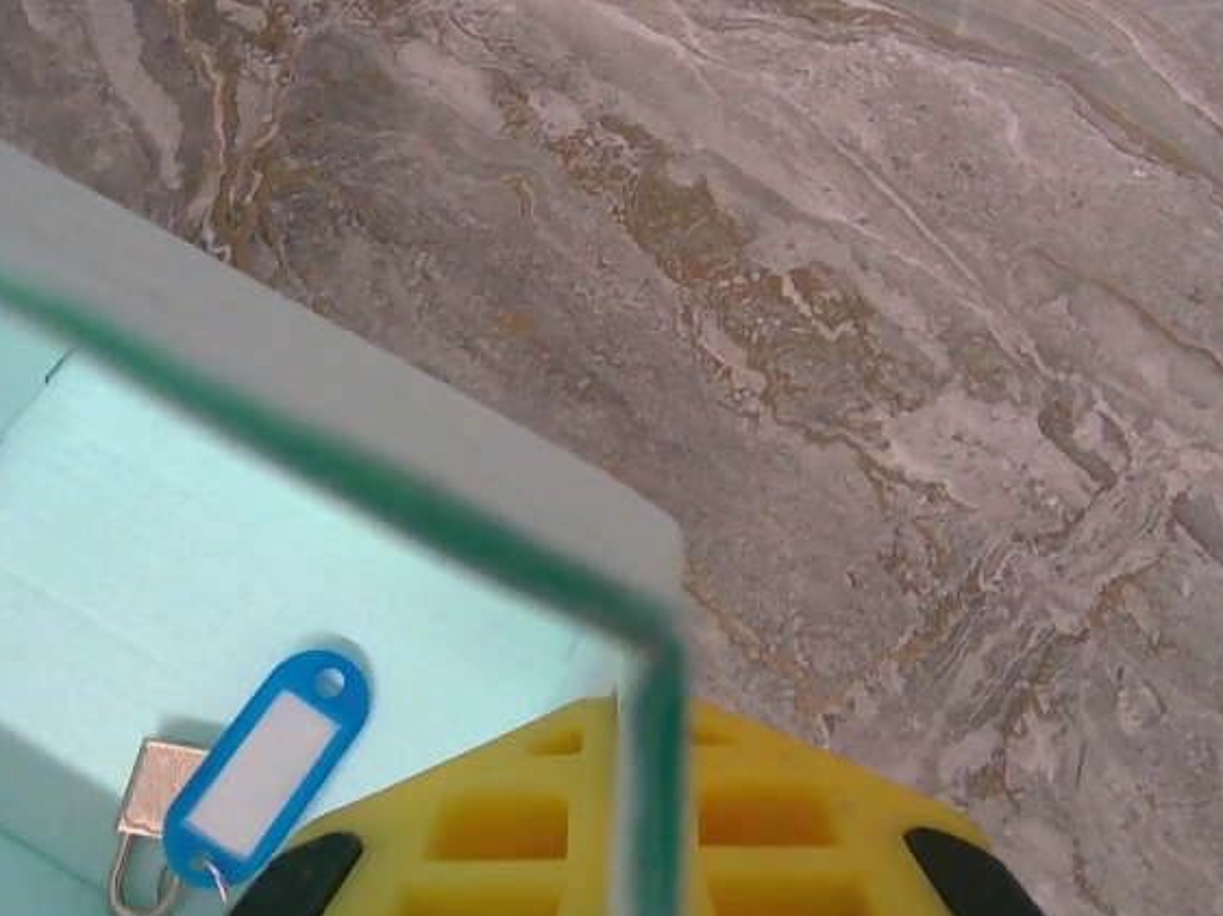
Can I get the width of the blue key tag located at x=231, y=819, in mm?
22
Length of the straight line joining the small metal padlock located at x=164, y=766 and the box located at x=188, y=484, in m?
0.061
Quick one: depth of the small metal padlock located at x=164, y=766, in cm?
17.1
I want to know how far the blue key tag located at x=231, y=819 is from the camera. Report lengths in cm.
16.9
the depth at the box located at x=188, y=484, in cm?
19.4
